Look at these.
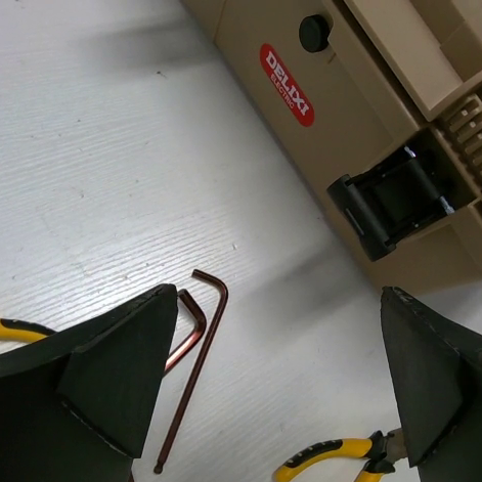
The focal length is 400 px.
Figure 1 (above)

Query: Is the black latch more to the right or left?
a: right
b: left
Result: a
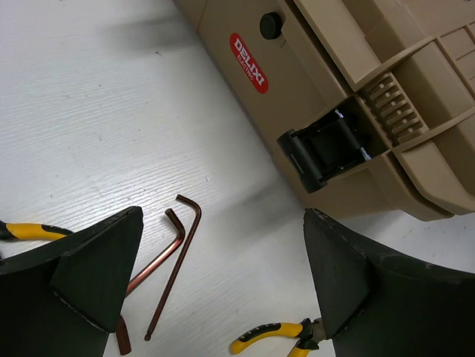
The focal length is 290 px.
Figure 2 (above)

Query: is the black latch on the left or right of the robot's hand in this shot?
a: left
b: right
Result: b
